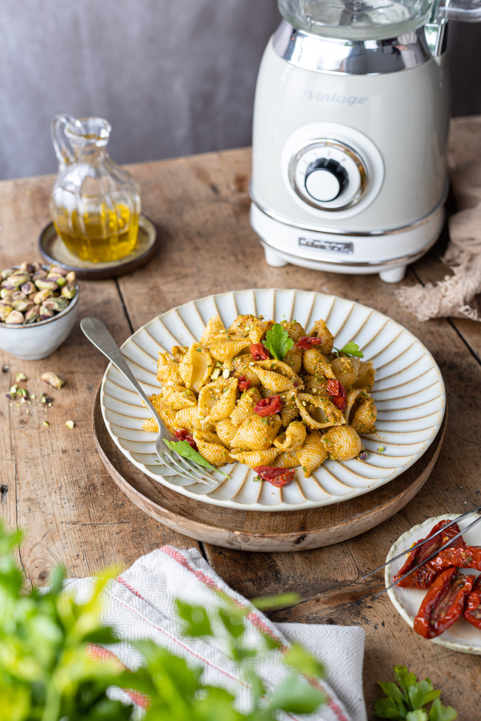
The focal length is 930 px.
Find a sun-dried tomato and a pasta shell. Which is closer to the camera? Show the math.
Sun-dried tomato: at (426, 551), depth ≈ 61.5 cm
Pasta shell: at (196, 367), depth ≈ 71.8 cm
Compare the depths: 61.5 < 71.8
Closer: sun-dried tomato
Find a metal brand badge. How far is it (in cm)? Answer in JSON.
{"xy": [328, 245], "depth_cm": 84.2}
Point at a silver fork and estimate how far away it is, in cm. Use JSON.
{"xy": [164, 432], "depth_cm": 68.7}
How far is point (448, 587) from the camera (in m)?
0.59
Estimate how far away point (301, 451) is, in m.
0.66
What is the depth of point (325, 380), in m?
0.70
